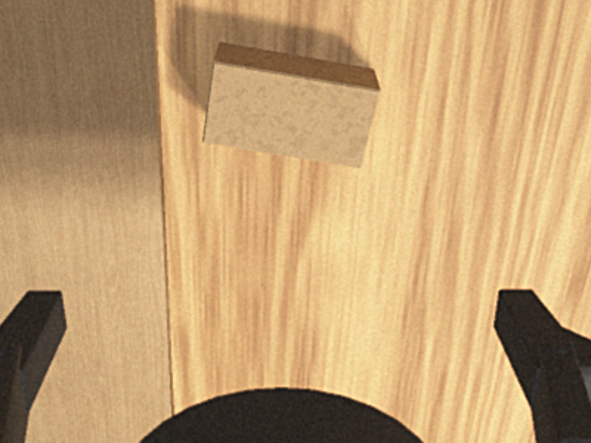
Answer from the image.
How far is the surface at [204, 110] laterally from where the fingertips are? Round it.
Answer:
For the fingers to line up with the surface at [204, 110], the hand should shift 3 cm to the left.
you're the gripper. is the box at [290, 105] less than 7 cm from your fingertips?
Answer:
Nope
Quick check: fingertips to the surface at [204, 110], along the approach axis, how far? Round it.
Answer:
To be level with the surface at [204, 110], the gripper must still advance 15 cm.
